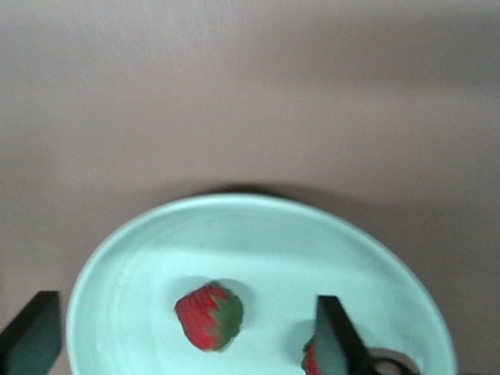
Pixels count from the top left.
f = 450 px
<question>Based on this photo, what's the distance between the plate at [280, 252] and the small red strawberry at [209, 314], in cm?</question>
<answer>4.9 centimeters</answer>
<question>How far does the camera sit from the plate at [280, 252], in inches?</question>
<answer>9.0 inches</answer>
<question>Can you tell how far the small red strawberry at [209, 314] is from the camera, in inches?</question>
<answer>9.1 inches</answer>
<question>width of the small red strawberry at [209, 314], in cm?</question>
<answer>3.3 centimeters</answer>
